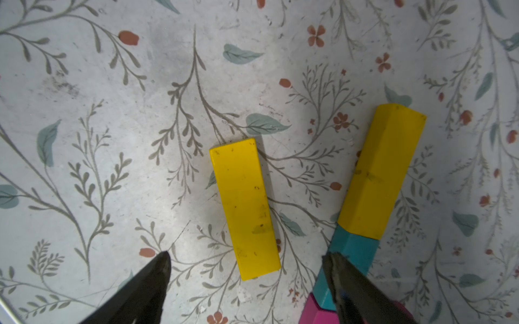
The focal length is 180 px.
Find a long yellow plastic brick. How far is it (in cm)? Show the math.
Pixel: (235, 159)
Edge pixels: (231, 143), (262, 274)
Size in pixels = sqrt((262 - 231)^2 + (274 - 143)^2) = 135 px
Physical size: about 8.8 cm
Distance from the camera = focal length * physical size / size in pixels = 180 * 8.8 / 135 = 11.7 cm
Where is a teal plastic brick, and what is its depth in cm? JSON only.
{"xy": [357, 247], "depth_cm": 13.6}
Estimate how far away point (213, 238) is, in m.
0.135
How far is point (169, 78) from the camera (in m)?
0.115
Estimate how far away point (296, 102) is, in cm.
12.9
